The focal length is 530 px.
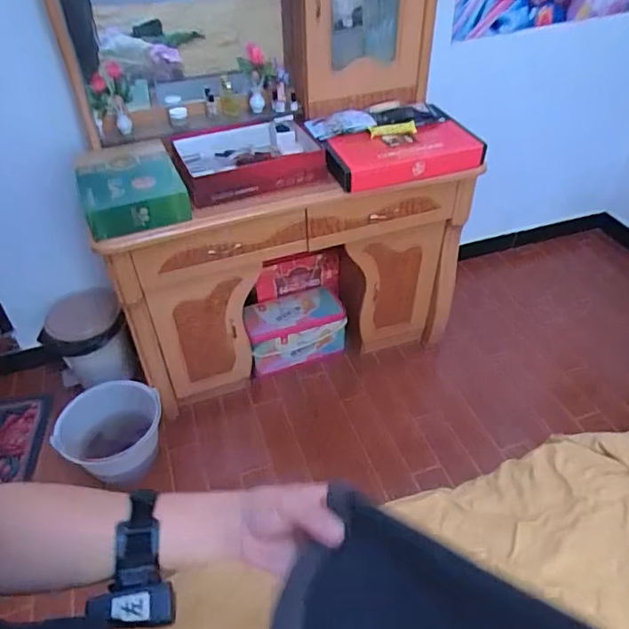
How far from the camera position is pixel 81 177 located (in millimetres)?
1327

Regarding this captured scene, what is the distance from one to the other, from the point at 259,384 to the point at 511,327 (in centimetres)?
106.1

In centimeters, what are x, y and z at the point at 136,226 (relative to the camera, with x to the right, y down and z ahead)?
(-42.0, -20.7, 125.8)

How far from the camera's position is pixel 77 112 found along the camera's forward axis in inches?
56.01

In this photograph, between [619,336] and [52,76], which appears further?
[619,336]

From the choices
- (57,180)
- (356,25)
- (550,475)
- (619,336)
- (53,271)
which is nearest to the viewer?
(550,475)

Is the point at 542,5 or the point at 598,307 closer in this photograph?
the point at 542,5

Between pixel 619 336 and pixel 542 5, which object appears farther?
pixel 619 336

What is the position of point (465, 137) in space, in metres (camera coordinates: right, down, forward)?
(0.397, -0.467, 1.406)

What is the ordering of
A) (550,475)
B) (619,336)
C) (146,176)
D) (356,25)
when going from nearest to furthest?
(550,475) < (146,176) < (356,25) < (619,336)

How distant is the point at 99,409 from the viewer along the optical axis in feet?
5.27

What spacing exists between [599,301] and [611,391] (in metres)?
0.41

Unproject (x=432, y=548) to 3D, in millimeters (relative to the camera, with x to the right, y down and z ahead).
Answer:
(72, 143, 325)

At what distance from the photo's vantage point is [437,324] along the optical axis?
1825 mm

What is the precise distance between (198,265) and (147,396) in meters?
0.47

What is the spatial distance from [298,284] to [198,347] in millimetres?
420

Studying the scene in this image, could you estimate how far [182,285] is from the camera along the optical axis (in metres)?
1.43

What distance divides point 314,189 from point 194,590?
95.7cm

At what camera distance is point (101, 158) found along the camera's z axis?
1.43 m

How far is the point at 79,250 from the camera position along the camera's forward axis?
1683 millimetres

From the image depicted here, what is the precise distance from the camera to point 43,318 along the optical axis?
5.790 feet

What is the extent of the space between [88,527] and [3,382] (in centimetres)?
163.0

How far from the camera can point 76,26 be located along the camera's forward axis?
198.6 cm
